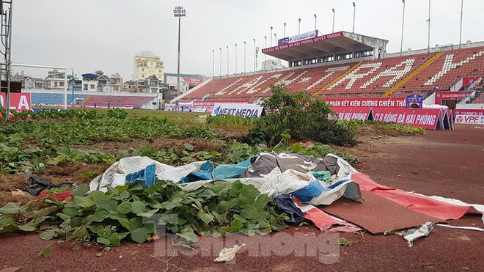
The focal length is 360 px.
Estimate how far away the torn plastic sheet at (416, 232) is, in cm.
319.9
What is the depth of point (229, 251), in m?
2.70
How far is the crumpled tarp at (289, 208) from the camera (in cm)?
354.1
